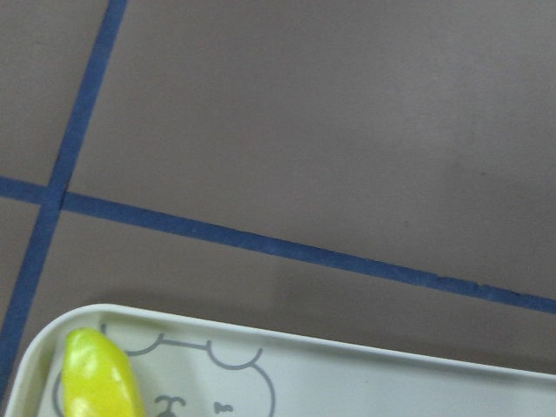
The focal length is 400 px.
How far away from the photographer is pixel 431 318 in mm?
258

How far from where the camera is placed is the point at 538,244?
288mm

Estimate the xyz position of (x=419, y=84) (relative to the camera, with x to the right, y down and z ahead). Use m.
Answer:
(0.098, -0.085, 0.279)

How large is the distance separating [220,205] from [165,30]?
0.107 meters

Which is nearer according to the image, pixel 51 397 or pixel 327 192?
pixel 51 397

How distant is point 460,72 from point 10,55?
0.283 m

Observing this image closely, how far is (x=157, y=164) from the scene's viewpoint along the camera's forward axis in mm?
226

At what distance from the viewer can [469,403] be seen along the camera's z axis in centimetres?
25.4

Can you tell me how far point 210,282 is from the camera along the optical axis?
0.225m

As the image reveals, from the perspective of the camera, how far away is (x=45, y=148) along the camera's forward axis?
213 mm

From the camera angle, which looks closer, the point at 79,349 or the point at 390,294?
the point at 79,349

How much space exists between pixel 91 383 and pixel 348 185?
0.174 meters

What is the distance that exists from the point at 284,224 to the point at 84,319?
0.117 metres

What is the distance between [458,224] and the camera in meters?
0.273

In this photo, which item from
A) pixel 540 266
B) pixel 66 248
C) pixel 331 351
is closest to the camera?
pixel 66 248

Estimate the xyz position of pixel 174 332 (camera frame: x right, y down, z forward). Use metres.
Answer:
(-0.055, 0.066, 0.214)

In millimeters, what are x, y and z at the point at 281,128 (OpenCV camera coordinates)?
(2, -49, 248)

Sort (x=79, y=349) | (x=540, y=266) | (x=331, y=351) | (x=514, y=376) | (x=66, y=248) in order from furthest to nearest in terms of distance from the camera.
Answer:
(x=540, y=266) > (x=514, y=376) > (x=331, y=351) > (x=66, y=248) > (x=79, y=349)

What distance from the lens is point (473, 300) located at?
0.878 feet

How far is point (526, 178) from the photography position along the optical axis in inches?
11.53

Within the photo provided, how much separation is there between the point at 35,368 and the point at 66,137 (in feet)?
0.383

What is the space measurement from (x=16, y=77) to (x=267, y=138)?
0.138 metres

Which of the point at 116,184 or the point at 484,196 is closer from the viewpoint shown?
the point at 116,184
